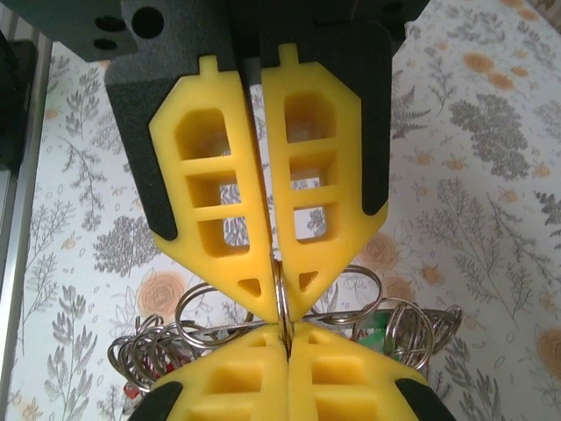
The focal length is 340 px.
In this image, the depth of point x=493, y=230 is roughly 335 millimeters.
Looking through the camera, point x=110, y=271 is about 298 millimeters away.
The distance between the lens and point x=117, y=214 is 325 millimeters.
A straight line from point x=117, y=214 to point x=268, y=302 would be 286 millimeters long.
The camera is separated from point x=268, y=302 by 84 millimeters.
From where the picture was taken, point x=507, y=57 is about 468 millimeters away.
